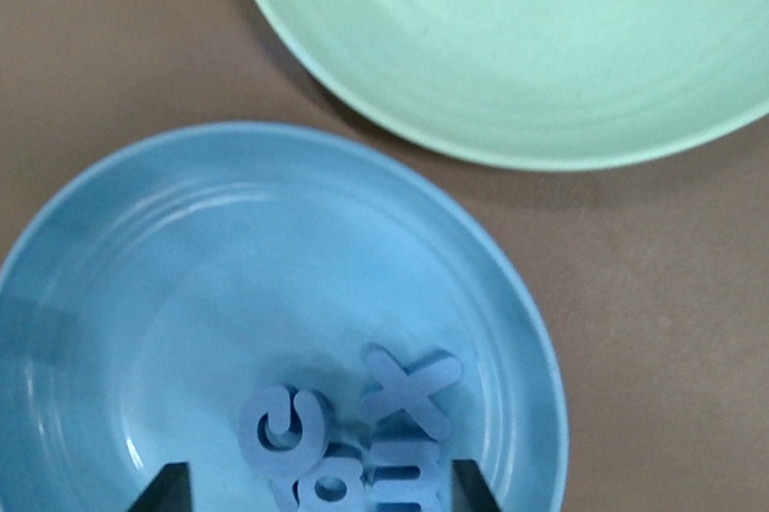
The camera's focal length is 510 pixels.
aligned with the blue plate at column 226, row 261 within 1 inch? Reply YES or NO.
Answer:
NO.
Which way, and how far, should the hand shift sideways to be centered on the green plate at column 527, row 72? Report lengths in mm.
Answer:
My estimate is 64 millimeters right.
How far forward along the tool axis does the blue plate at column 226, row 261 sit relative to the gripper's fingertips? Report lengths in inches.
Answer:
I'd say 0.8 inches.
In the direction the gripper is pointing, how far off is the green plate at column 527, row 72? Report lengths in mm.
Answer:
6 millimeters.
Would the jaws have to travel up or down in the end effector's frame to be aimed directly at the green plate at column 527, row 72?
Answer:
The gripper should go up.
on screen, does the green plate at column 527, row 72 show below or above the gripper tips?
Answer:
In the shot, the green plate at column 527, row 72 is above the gripper tips.
